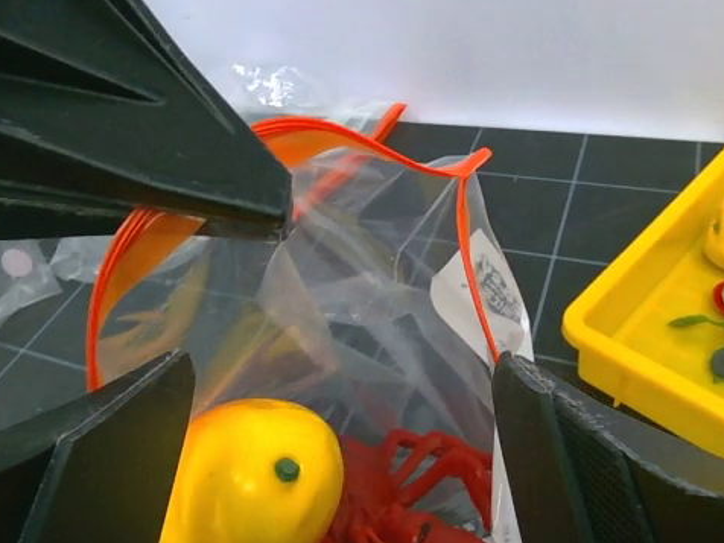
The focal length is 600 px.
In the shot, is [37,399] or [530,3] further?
[530,3]

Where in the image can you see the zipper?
(464,222)

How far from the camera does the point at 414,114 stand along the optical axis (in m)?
0.703

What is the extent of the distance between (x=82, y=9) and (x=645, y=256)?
388 mm

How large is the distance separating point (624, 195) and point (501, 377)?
460mm

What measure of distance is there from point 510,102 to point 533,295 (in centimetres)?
27.1

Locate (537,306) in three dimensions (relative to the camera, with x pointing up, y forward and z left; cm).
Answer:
(-2.8, 46.8, -13.7)

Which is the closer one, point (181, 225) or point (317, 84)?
point (181, 225)

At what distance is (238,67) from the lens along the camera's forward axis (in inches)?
29.99

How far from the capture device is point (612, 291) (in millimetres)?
397

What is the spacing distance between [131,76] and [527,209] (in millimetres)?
469

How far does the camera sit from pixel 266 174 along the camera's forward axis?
131 millimetres

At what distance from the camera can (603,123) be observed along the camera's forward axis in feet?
2.068

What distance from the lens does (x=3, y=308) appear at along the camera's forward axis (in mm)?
526

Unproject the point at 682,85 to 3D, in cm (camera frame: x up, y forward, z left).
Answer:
(17.7, 57.9, -30.6)

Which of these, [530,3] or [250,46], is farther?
[250,46]

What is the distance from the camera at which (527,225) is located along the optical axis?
0.537 m

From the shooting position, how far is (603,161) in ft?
1.922
